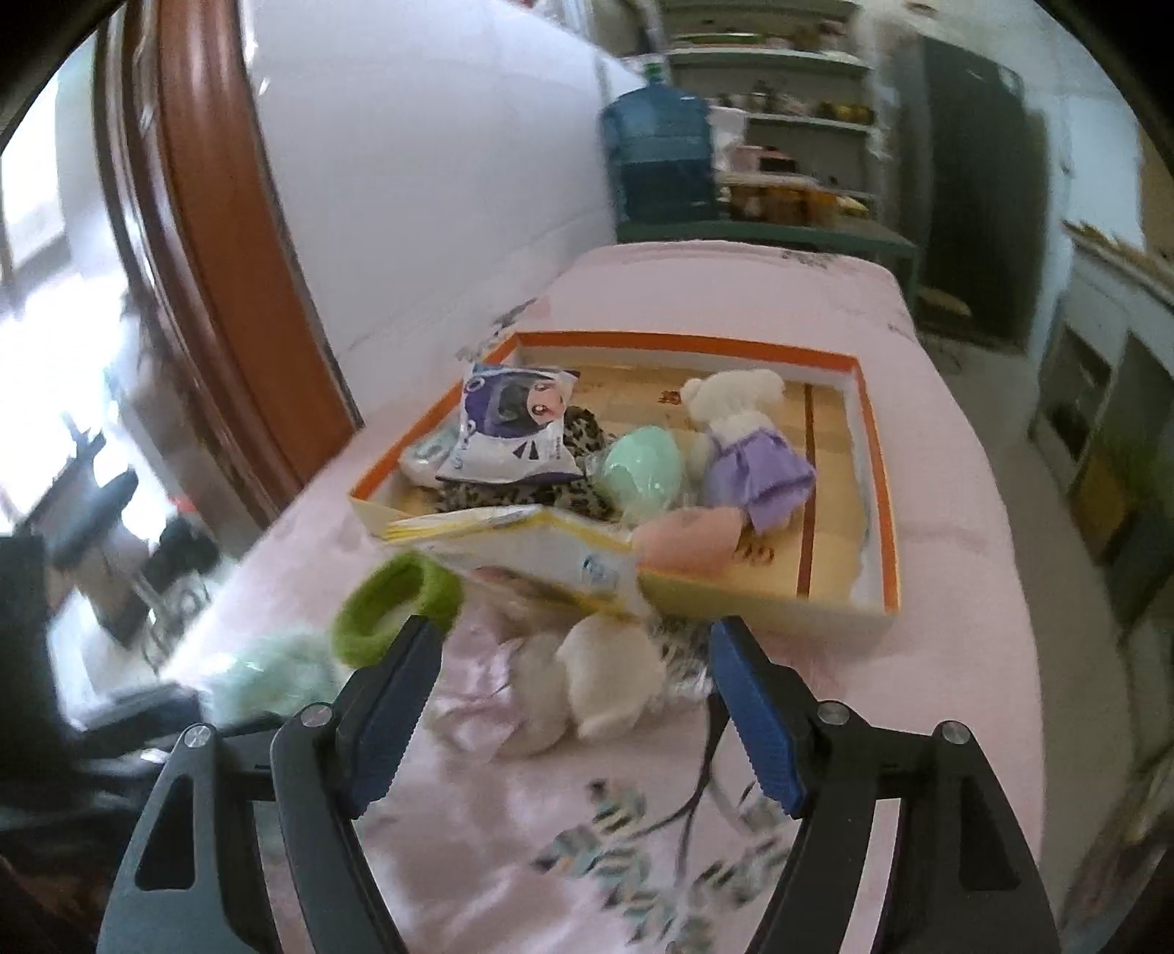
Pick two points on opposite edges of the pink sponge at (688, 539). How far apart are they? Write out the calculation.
Actual span ~ 2.8 cm
Opposite edges: (688, 508), (688, 574)
Span in pixels = 574 - 508 = 66 px
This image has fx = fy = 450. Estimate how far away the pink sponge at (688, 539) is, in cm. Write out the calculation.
Depth = focal length * actual span / span in pixels = 450 * 2.8 / 66 = 19.1 cm
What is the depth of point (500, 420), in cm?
24.1
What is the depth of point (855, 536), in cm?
21.0
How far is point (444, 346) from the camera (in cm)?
50.0
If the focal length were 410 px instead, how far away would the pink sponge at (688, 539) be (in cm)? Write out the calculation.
Depth = focal length * actual span / span in pixels = 410 * 2.8 / 66 = 17.4 cm
